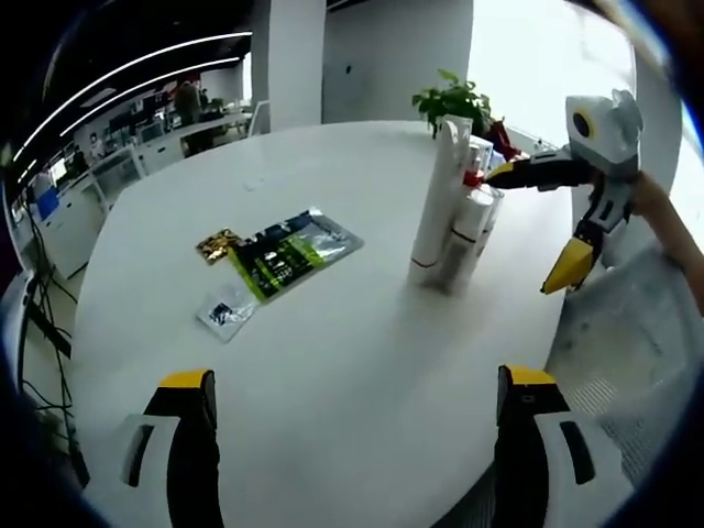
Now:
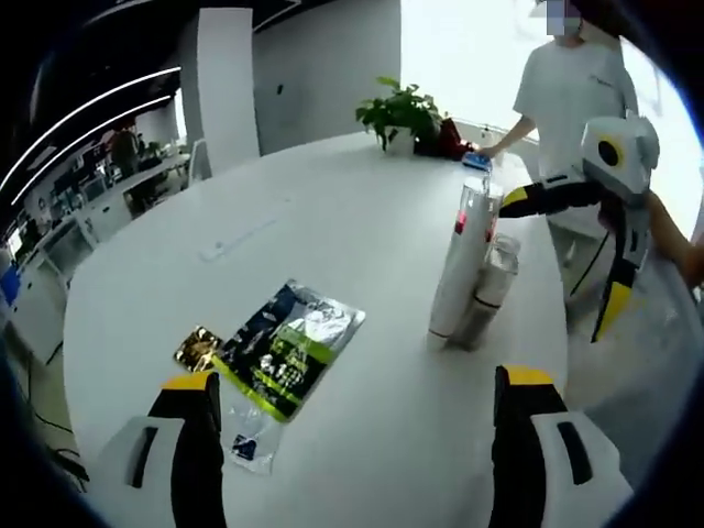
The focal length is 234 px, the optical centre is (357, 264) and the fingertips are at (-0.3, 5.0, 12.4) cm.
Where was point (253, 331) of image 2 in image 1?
[268, 236]
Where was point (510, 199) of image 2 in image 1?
[499, 170]
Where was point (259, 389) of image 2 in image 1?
[254, 275]
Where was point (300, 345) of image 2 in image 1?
[302, 251]
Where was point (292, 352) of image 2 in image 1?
[293, 254]
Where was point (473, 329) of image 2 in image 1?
[450, 267]
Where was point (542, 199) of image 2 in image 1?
[530, 174]
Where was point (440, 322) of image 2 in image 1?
[419, 251]
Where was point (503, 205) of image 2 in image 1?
[493, 173]
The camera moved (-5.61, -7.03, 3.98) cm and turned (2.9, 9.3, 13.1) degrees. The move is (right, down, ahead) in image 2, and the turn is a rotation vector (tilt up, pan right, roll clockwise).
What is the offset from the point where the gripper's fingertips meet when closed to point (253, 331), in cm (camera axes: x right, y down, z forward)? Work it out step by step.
Match in image 1: (268, 236)
Lens distortion: too large to triangulate
Depth by eye: about 25.4 cm
Right of the camera: about -12.5 cm
Down from the camera: about 8.2 cm
Offset = (right, down, depth) - fingertips = (-12.5, 8.2, 25.4) - (-0.3, 5.0, 12.4) = (-12.2, 3.2, 13.0) cm
If I closed now, would that point be between the fingertips? no
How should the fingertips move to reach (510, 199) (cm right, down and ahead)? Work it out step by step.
Match in image 1: (499, 170)
Lens distortion: noticeable, but triangulation still works here
Corrected for the turn = (499, 170) rotated by (-2.9, -9.3, -13.1) degrees = (429, 167)
Disparity in x = 429 - 510 = -81 px
Pixels from centre = 429 - 357 = 72 px
Depth = (focal length * move right - pixels from centre * move ahead) / disparity = (234 * (-5.61) - 72 * 3.98) / (-81) = (-1312.74 - 286.56) / (-81) = -1599.3 / (-81) = 19.7 cm
Right of the camera: about 15.9 cm
Down from the camera: about -6.7 cm
Offset = (right, down, depth) - fingertips = (15.9, -6.7, 19.7) - (-0.3, 5.0, 12.4) = (16.2, -11.7, 7.3) cm
If I closed now, would that point be between the fingertips? no
